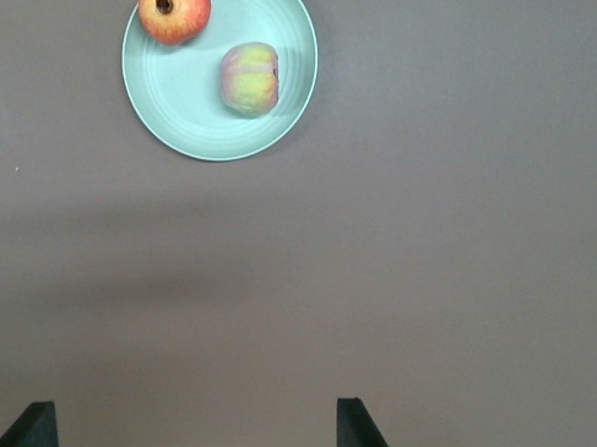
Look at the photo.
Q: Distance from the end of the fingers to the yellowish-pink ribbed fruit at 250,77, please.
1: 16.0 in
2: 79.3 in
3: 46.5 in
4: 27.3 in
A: 1
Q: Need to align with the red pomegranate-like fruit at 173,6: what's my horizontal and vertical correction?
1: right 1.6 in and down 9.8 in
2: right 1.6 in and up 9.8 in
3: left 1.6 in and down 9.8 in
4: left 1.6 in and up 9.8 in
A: 4
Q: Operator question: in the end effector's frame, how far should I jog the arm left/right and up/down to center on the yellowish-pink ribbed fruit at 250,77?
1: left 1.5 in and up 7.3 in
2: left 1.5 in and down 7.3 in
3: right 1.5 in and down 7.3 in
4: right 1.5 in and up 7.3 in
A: 4
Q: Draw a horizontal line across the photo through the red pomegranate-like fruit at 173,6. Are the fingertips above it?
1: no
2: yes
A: 1
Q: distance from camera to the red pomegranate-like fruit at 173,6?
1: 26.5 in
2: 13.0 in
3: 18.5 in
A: 3
